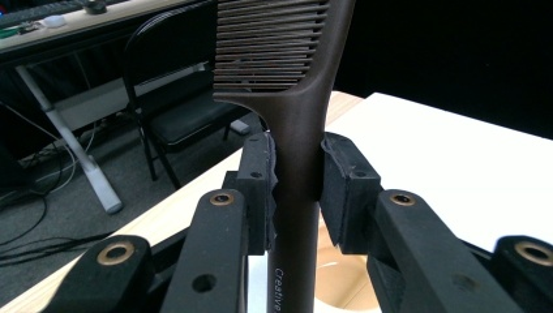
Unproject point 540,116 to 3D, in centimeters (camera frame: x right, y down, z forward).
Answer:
(78.1, -11.8, 83.2)

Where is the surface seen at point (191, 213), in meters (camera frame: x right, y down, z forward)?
(-0.114, 0.076, 0.378)

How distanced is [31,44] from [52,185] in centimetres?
98.4

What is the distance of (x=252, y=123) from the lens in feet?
5.476

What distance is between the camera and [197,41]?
795 millimetres

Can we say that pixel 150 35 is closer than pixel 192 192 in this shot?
No

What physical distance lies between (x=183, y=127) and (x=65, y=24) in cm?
44.9

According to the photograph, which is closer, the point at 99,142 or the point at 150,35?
the point at 150,35

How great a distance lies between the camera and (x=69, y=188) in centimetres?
140.8

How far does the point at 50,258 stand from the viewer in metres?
1.108

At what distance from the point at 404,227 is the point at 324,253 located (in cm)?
24.7

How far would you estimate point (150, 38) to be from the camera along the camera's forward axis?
0.692 metres

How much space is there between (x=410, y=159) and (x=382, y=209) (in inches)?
13.64

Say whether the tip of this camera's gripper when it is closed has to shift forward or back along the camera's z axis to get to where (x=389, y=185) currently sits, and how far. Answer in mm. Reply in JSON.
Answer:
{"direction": "forward", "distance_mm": 238}

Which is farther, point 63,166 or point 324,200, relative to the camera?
point 63,166

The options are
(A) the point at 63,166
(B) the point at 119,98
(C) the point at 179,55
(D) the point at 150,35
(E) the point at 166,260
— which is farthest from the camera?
(A) the point at 63,166

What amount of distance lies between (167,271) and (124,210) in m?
1.379

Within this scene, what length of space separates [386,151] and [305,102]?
335 mm

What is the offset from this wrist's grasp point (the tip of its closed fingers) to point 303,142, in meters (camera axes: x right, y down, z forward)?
(-0.001, -0.007, -0.013)

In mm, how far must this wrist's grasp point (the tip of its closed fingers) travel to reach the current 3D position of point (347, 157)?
25

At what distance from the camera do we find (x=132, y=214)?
123.9 centimetres

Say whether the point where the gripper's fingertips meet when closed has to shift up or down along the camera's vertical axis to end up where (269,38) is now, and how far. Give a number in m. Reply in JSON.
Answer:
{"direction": "up", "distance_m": 0.043}

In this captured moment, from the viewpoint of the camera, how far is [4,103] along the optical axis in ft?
4.105

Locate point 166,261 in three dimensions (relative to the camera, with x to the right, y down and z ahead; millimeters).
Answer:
(-27, 25, 68)

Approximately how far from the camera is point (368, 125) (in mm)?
451

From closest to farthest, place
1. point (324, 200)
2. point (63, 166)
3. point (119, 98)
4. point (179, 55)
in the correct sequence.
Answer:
point (324, 200) < point (179, 55) < point (119, 98) < point (63, 166)

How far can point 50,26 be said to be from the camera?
2.685 feet
